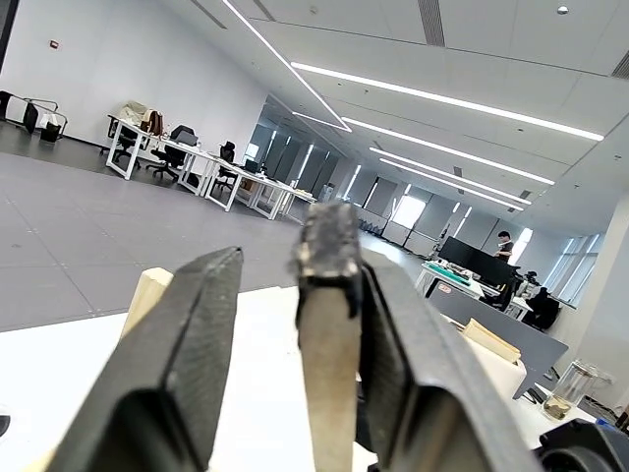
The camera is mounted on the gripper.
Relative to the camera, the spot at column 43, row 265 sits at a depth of 156.6 cm.
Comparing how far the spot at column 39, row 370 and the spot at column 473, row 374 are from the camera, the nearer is the spot at column 473, row 374.
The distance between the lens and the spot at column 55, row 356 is 31.9 cm.
